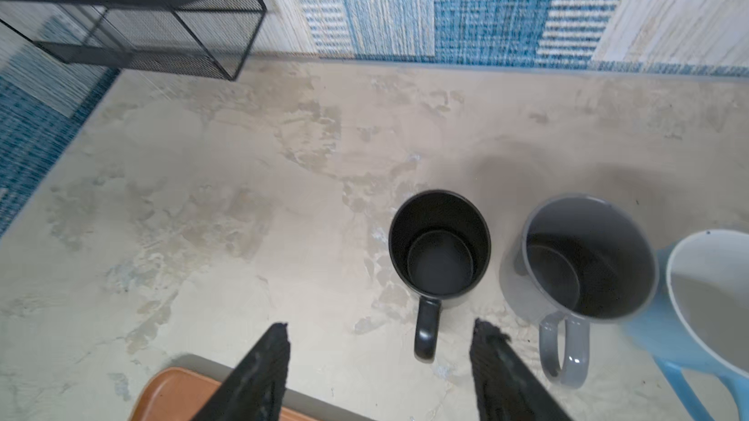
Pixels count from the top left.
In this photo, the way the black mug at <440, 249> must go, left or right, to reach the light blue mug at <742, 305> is right.
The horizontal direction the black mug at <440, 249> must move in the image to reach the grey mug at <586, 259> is right.
